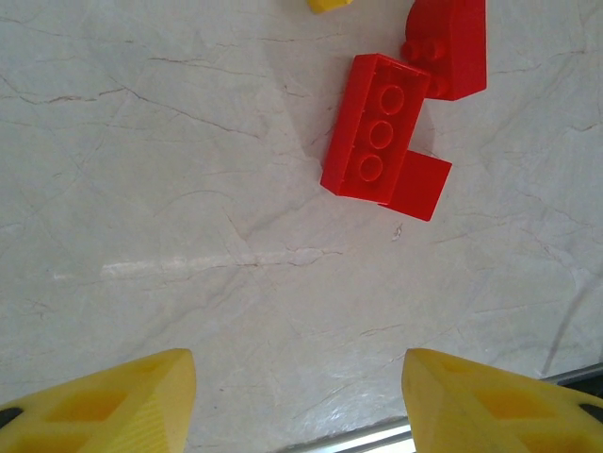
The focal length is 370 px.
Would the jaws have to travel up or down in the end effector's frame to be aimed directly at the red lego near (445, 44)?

up

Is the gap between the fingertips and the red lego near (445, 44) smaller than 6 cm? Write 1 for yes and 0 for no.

0

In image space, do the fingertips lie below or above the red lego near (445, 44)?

below

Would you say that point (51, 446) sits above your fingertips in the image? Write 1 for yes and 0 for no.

0

